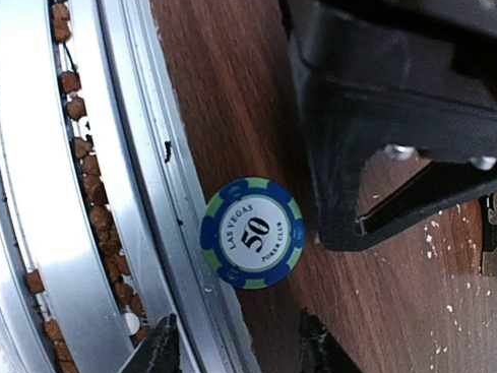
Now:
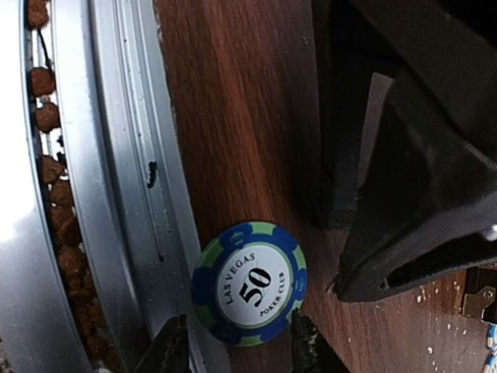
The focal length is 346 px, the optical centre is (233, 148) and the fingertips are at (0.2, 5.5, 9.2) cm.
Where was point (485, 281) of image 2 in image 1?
out of view
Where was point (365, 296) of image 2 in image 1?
[347, 242]
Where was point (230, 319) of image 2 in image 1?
[234, 263]
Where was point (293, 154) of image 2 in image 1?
[281, 120]
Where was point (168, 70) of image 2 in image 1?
[168, 62]
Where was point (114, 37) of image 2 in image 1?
[126, 43]
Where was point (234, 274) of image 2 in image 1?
[235, 222]
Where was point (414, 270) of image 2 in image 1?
[386, 216]
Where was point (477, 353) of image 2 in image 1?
out of view
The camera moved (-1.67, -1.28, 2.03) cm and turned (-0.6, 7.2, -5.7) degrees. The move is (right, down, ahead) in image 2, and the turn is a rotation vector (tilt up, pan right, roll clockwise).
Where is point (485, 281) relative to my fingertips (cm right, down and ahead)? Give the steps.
Match in image 1: out of view, so can't triangulate
Depth ≈ 15.2 cm
Right of the camera ≈ 14.5 cm
Down from the camera ≈ 7.7 cm
From the fingertips = (right, down, depth) − fingertips = (14.5, 7.7, 15.2) − (0.2, 5.5, 9.2) = (14.3, 2.2, 6.0) cm
Is that point where the fingertips would close? no
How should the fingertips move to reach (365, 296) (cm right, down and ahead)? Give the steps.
Match in image 1: (347, 242)
Lens distortion: too large to triangulate
Depth ≈ 8.6 cm
Right of the camera ≈ 3.7 cm
Down from the camera ≈ 4.1 cm
From the fingertips = (right, down, depth) − fingertips = (3.7, 4.1, 8.6) − (0.2, 5.5, 9.2) = (3.5, -1.4, -0.6) cm
Is that point where the fingertips would close? maybe
